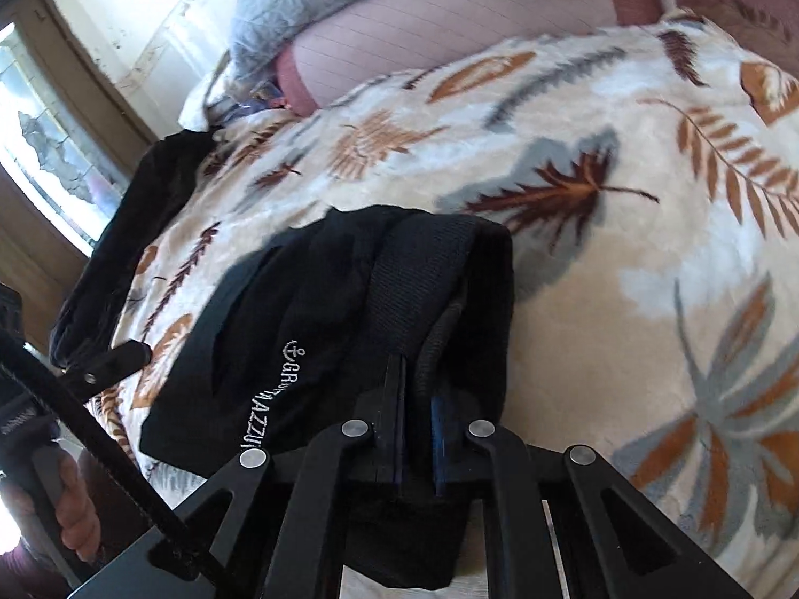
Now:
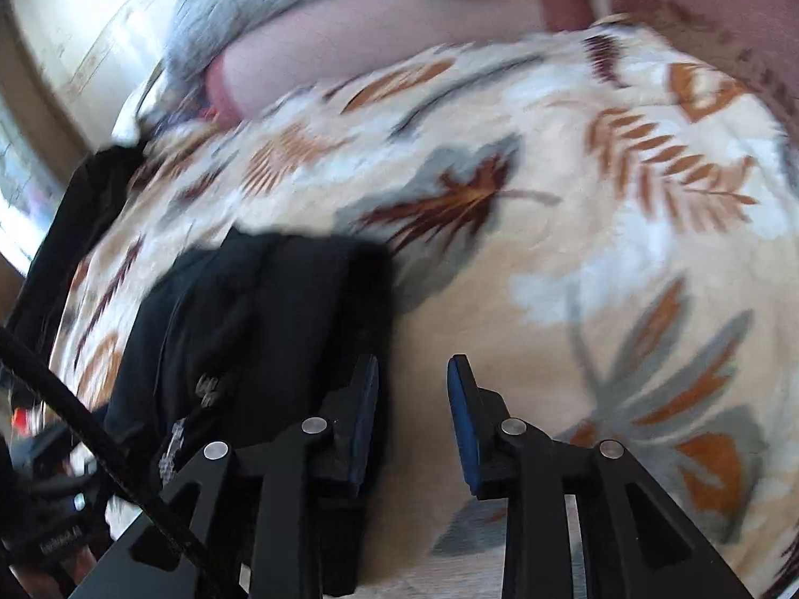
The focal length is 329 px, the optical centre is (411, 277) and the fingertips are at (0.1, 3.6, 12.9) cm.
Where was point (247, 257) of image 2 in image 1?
[363, 227]
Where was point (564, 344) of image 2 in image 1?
[670, 338]
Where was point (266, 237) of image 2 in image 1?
[385, 209]
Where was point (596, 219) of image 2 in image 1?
[692, 218]
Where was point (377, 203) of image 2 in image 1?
[479, 193]
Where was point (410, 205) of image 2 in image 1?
[514, 196]
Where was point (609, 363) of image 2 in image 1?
[709, 358]
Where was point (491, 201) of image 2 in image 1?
[595, 196]
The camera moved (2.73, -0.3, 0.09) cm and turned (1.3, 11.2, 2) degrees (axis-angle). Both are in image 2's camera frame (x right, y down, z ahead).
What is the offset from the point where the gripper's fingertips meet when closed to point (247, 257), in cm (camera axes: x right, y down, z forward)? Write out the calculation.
In image 1: (363, 227)
Lens distortion: too large to triangulate
Depth: about 16.0 cm
Right of the camera: about -8.8 cm
Down from the camera: about -1.1 cm
Offset = (right, down, depth) - fingertips = (-8.8, -1.1, 16.0) - (0.1, 3.6, 12.9) = (-8.9, -4.7, 3.1) cm
Between the fingers? no
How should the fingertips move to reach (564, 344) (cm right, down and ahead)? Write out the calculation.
In image 1: (670, 338)
Lens distortion: too large to triangulate
Depth: about 13.5 cm
Right of the camera: about 6.9 cm
Down from the camera: about 3.1 cm
Offset = (right, down, depth) - fingertips = (6.9, 3.1, 13.5) - (0.1, 3.6, 12.9) = (6.8, -0.5, 0.6) cm
Between the fingers? no
